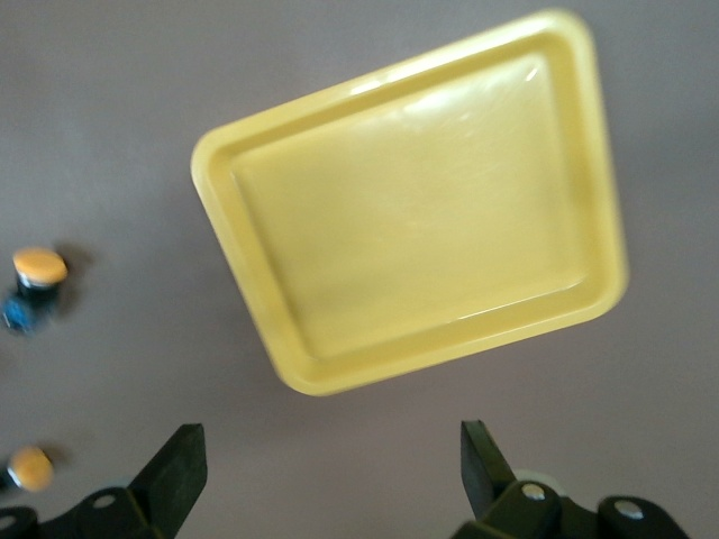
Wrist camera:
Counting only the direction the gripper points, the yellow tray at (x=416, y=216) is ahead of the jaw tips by 24.6 cm.
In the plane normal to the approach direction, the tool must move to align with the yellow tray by 6.3 cm right and 8.2 cm up.
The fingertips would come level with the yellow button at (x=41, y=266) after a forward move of 23.5 cm.
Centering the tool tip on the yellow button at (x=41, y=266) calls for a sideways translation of 27.8 cm left.
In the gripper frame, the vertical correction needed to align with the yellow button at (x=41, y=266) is 3.7 cm up.
